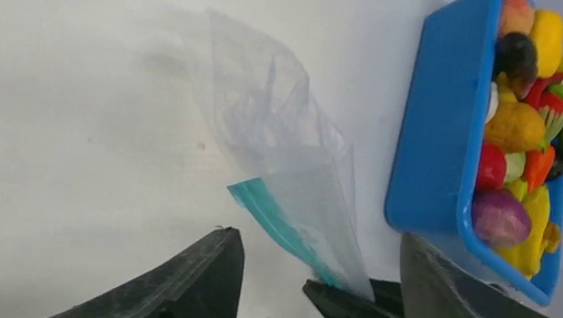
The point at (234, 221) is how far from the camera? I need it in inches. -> 16.8in.
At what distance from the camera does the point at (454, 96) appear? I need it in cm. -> 55.0cm or so.
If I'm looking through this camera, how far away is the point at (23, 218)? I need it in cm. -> I'd say 31.9cm.
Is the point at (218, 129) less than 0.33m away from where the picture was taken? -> No.
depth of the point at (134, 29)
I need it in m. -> It's 0.384m away.
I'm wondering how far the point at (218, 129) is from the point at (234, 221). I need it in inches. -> Best guess: 3.2in.
